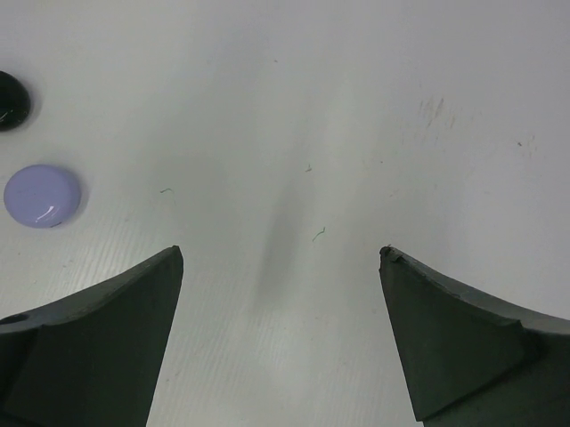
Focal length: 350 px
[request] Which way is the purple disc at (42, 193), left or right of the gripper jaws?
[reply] Left.
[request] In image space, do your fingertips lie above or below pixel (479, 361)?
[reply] Above.
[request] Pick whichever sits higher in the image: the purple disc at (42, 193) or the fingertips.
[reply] The purple disc at (42, 193).
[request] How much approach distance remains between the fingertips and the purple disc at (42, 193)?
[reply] 9.2cm.
